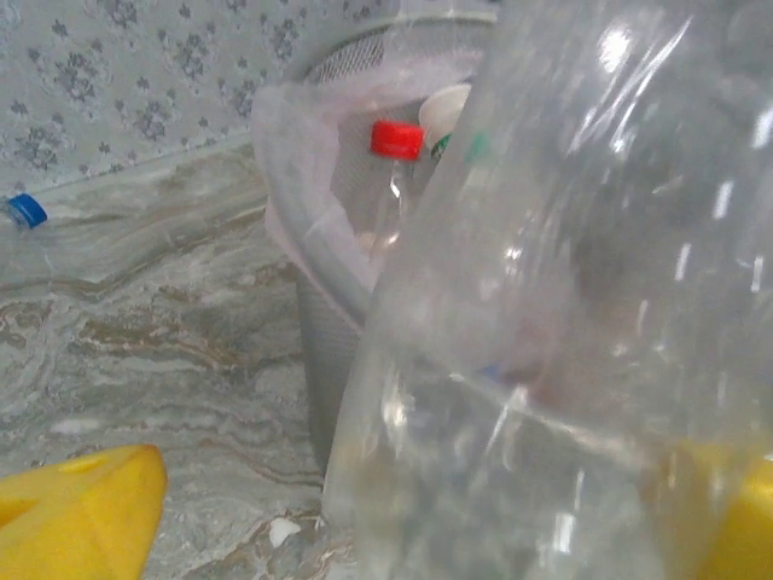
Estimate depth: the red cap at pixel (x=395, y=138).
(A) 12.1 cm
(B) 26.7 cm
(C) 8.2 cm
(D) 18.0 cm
B
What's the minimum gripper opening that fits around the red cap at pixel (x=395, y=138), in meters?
0.021 m
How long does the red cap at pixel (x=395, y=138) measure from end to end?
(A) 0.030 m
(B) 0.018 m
A
